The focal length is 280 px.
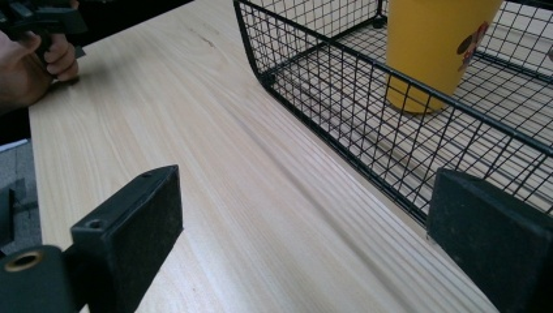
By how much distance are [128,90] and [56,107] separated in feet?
0.334

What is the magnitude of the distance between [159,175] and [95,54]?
506mm

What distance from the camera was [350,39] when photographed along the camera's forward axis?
0.370m

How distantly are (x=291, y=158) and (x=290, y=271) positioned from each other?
0.102m

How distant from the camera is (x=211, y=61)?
0.397 meters

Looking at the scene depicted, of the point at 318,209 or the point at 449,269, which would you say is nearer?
the point at 449,269

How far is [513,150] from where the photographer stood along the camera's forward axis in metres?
0.227

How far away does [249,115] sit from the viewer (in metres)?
0.311

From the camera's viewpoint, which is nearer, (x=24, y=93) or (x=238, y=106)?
(x=238, y=106)

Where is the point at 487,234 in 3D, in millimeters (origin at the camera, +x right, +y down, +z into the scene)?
(54, 20, 72)

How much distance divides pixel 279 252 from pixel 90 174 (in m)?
0.218

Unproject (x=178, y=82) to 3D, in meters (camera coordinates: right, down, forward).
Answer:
(-0.130, -0.098, 0.377)

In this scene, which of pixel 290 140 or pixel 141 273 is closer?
pixel 141 273

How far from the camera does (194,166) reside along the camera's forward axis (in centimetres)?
27.6

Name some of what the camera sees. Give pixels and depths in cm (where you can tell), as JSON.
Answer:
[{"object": "basket", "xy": [307, 78]}, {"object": "cup", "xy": [431, 44], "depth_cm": 20.4}]

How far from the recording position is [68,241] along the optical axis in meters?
0.242

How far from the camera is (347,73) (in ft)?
1.062

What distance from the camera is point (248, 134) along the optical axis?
0.292 metres
